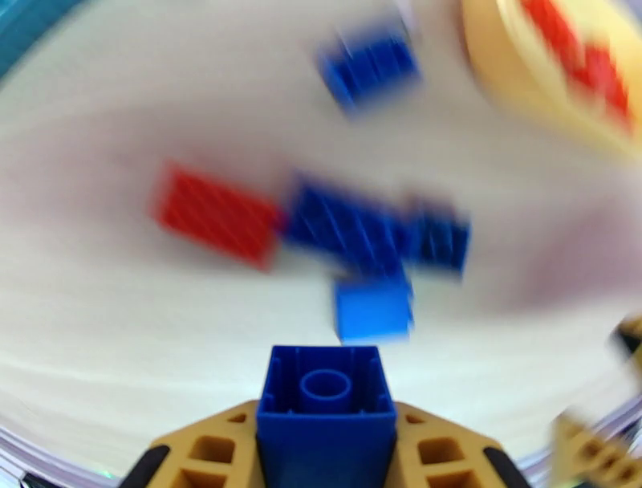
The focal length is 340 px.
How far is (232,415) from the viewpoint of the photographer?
0.257ft

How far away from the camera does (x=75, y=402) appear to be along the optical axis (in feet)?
0.56

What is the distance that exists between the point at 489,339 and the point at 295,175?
16.3 cm

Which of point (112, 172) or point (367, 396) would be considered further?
point (112, 172)

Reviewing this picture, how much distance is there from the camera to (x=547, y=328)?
0.686ft

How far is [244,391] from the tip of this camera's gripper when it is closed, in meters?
0.11

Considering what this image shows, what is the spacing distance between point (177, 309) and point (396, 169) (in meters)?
0.15

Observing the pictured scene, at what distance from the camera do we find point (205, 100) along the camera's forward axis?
0.17 m

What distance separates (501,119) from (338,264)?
150mm

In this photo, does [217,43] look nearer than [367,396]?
No

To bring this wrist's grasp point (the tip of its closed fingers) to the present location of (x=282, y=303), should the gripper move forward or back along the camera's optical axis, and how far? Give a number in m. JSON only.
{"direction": "forward", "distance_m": 0.094}

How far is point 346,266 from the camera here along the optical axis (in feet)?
0.61

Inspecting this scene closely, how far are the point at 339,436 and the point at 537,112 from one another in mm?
223

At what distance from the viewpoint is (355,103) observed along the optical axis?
16.0 centimetres

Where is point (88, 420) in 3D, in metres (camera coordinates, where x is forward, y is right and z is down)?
(0.173, -0.172, 0.124)

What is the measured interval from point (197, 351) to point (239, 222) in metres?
0.08

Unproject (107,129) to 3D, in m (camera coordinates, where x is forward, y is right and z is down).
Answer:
(0.163, -0.133, -0.075)

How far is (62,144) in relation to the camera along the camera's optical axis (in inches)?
6.26

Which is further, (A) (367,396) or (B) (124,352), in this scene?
(B) (124,352)

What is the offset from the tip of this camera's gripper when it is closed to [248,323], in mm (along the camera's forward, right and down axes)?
(92, -44, -8)

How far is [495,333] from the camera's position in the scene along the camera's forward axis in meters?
0.20

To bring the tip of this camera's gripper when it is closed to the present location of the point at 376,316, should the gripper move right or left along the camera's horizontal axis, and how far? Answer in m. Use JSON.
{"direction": "right", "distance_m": 0.026}

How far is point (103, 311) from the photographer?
171 millimetres

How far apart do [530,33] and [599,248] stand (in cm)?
19.1

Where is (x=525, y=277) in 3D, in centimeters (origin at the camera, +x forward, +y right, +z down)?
(20.2, 14.0, 1.8)
